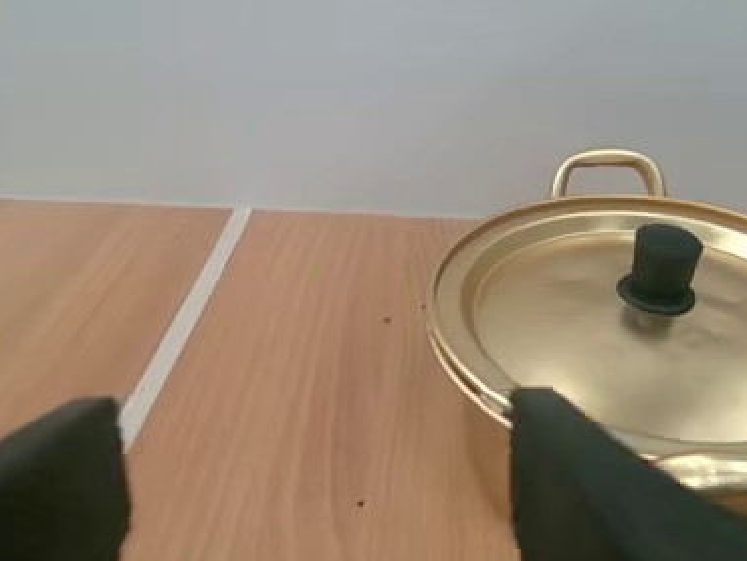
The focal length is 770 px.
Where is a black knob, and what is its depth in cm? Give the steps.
Position in the image: (664, 254)
Opposite edges: (652, 311), (673, 226)
Span in the image = √((673 - 652)² + (311 - 226)²) = 88 px
Physical span ≈ 3.2 cm
Distance from the camera = focal length · physical span / span in the image = 770 · 3.2 / 88 = 28.0 cm
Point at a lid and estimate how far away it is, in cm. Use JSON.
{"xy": [704, 332], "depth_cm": 27.1}
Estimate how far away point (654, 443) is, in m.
0.22
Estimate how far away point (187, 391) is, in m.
0.35
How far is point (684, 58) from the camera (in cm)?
43.5
